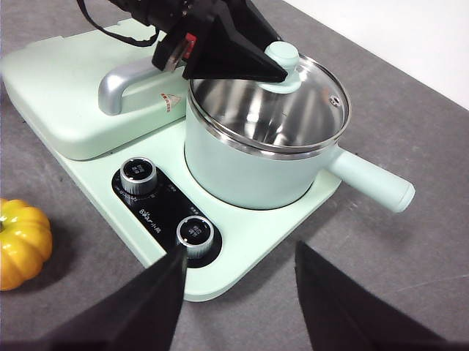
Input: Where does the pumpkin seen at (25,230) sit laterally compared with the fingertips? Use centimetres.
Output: left 18.7
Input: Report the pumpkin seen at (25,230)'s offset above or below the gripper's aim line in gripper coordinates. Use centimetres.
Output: down 7.8
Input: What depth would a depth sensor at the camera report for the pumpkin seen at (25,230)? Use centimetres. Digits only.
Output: 28.8
